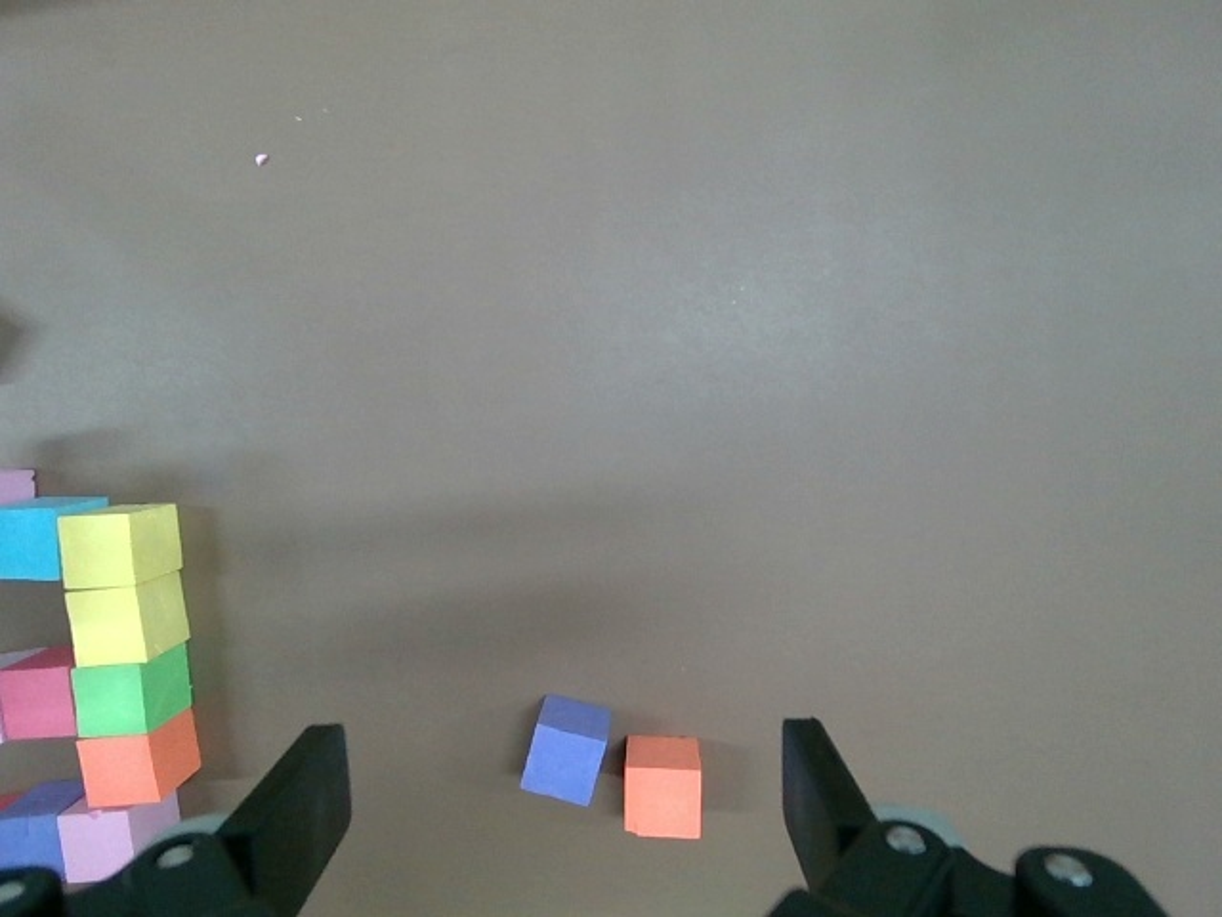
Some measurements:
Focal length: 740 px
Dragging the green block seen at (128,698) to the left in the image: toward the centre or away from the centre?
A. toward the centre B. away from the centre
B
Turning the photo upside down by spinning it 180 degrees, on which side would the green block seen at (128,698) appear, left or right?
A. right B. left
A
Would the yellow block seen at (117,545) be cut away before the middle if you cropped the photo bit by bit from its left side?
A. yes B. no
A
